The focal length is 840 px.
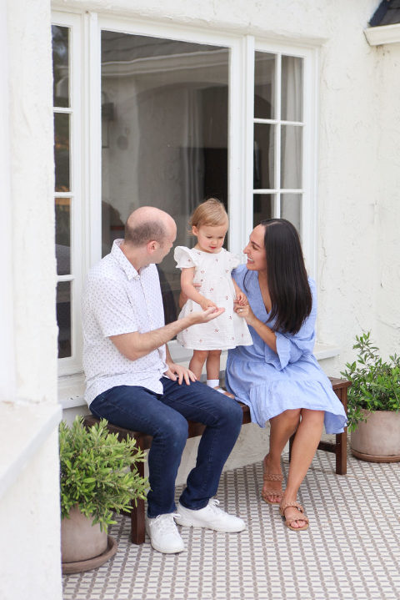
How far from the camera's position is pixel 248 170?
4.95 meters

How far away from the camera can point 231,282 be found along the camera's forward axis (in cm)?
435

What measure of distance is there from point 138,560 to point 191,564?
0.23 m

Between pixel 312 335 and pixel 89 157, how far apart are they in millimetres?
1464

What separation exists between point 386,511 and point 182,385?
1.25 meters

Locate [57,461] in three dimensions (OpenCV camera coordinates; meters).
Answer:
(-0.52, 0.58, 3.04)

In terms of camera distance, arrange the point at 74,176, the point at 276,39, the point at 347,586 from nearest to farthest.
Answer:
the point at 347,586
the point at 74,176
the point at 276,39

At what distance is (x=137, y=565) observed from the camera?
366cm

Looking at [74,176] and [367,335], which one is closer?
[74,176]

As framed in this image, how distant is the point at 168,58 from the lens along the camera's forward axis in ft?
15.2

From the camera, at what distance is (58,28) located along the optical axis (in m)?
4.11

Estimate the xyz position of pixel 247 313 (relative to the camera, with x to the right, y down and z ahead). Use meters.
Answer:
(0.24, 0.07, 4.29)

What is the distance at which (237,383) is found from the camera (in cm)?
445

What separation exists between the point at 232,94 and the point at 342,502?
92.9 inches

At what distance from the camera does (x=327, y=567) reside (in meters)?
3.66

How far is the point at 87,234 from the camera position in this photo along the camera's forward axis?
427cm

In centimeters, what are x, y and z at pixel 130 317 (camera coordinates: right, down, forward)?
(-31, 8, 375)

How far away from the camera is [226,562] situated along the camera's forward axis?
3.71 metres

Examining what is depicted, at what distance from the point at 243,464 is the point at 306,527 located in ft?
3.12

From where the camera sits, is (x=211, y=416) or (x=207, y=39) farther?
(x=207, y=39)

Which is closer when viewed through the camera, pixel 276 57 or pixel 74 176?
pixel 74 176

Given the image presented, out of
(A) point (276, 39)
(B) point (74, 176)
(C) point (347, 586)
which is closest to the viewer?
(C) point (347, 586)

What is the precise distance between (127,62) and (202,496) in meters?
2.27
